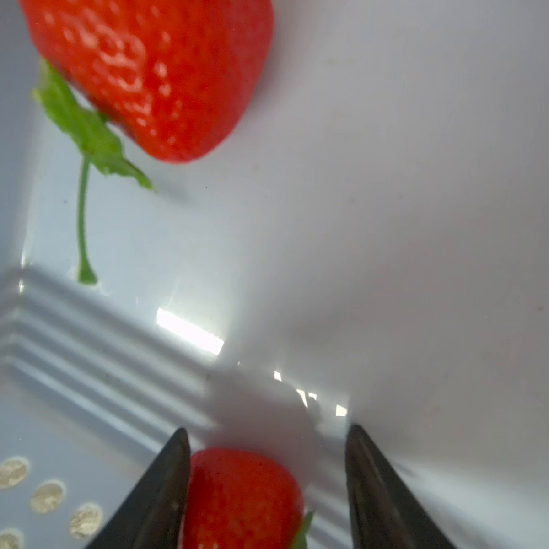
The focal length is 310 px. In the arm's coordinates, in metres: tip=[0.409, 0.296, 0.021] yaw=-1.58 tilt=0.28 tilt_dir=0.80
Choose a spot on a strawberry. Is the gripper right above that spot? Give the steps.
Strawberry: at (241, 495)
Going straight down, the gripper lands at: (276, 430)
Gap right in the picture ~ -0.007 m
Gap up in the picture ~ -0.007 m
Picture right, in the arm's axes = (cos(yaw), sin(yaw)) = (cos(-1.58), sin(-1.58)) = (-0.009, -1.000)
Picture up, in the arm's axes = (-sin(yaw), cos(yaw)) = (1.000, -0.009)
Move = gap right * picture right + gap up * picture up = -0.007 * (-0.009, -1.000) + (-0.007) * (1.000, -0.009) = (-0.007, 0.007) m
Target = tip + move = (0.409, 0.296) + (-0.007, 0.007) = (0.402, 0.303) m
Length of the move = sqrt((-0.007)**2 + 0.007**2) = 0.010 m
Lined up (within 0.02 m)? 0.010 < 0.02, so yes
